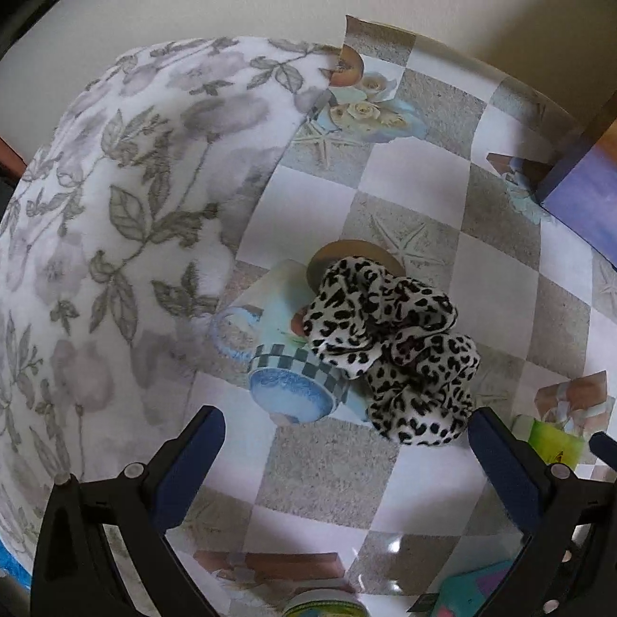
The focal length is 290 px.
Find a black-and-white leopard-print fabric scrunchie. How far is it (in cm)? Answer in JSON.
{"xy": [375, 324], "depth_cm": 12.6}
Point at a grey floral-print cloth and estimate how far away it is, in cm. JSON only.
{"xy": [112, 257], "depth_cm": 13.7}
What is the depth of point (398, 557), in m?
0.14
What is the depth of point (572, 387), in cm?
16.3
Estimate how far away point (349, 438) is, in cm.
14.5
